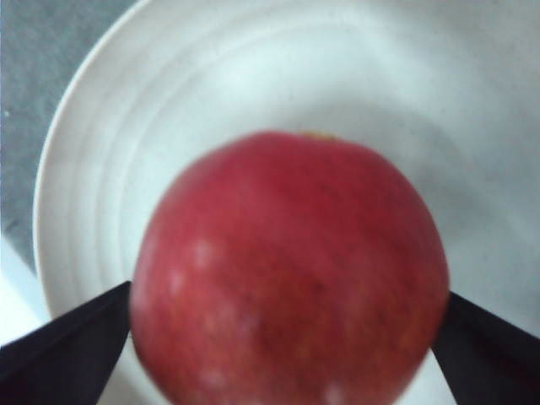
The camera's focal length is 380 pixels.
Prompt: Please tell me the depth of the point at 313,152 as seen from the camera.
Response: 3.4 inches

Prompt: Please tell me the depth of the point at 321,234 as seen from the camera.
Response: 2.9 inches

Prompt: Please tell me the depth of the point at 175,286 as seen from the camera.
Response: 2.9 inches

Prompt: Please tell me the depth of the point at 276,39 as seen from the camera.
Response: 4.7 inches

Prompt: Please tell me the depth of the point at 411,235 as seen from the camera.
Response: 3.3 inches

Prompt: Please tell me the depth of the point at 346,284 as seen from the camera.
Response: 2.9 inches

